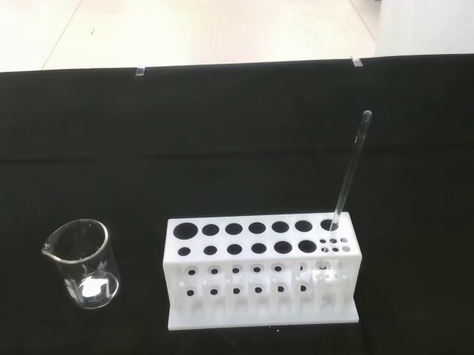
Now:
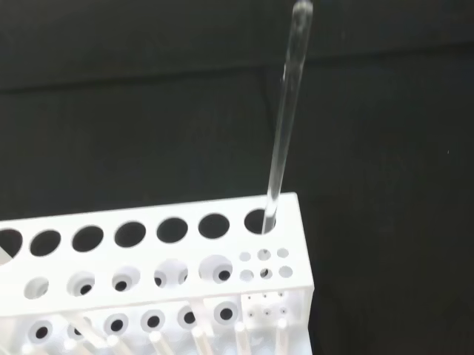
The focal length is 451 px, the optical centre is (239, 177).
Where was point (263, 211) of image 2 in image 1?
[330, 220]
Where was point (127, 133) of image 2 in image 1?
[228, 185]
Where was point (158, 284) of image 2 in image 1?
[258, 271]
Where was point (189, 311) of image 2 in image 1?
[279, 285]
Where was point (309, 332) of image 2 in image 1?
[354, 300]
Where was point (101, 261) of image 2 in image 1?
[243, 239]
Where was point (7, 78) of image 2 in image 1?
[144, 149]
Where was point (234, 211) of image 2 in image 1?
[314, 219]
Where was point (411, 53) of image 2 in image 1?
[411, 148]
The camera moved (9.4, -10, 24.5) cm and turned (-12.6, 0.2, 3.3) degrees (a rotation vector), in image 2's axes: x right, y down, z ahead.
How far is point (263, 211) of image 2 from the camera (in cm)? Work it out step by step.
Same point in image 1: (330, 220)
Lens distortion: small
Corrected for the turn = (330, 220) rotated by (12.6, -0.2, -3.3) degrees = (328, 115)
Shift in y = 115 - 211 = -96 px
Pixels from centre = 115 - 177 = -62 px
Depth = (focal length * move down - pixels from centre * move ahead) / shift = (451 * (-10) - (-62) * 24.5) / (-96) = (-4510 - (-1519)) / (-96) = -2991 / (-96) = 31.2 cm
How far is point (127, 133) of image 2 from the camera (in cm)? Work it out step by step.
Same point in image 1: (228, 185)
Lens distortion: small
Corrected for the turn = (228, 185) rotated by (12.6, -0.2, -3.3) degrees = (224, 85)
Shift in x = 224 - 127 = 97 px
Pixels from centre = 224 - 239 = -15 px
Depth = (focal length * move right - pixels from centre * move ahead) / shift = (451 * 9.4 - (-15) * 24.5) / 97 = (4239.4 - (-367.5)) / 97 = 4606.9 / 97 = 47.5 cm
